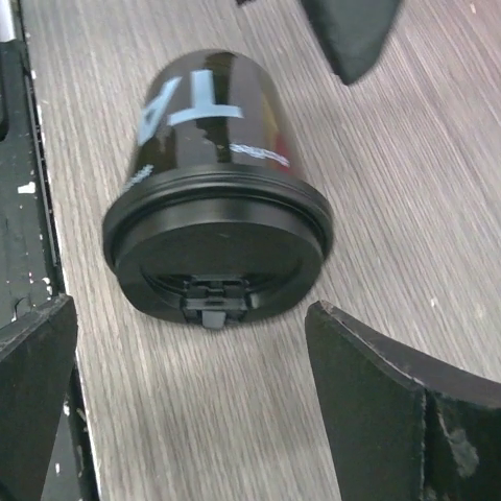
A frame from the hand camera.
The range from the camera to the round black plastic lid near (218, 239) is 6.0 in.
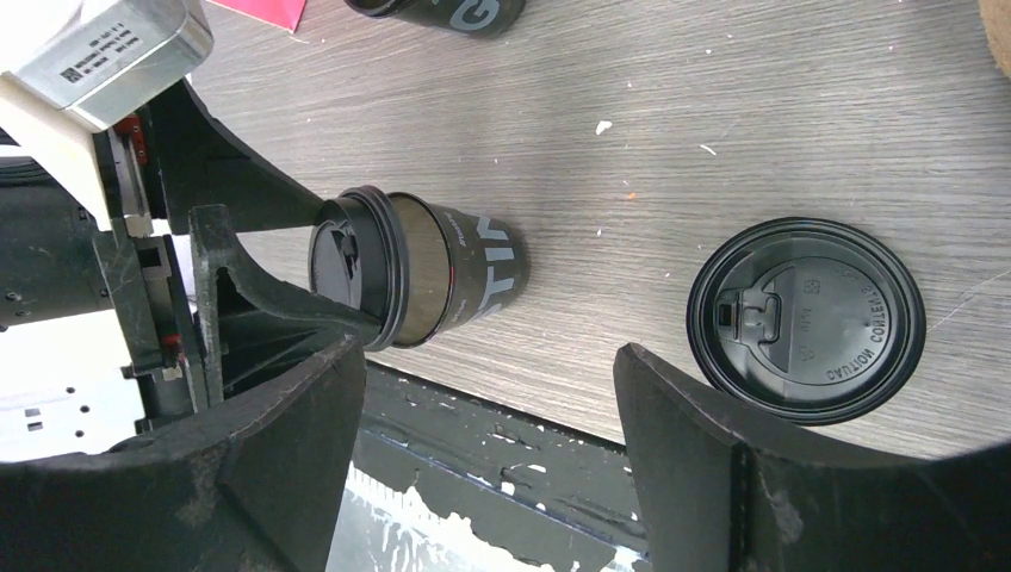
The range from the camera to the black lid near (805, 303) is 9.2 in.
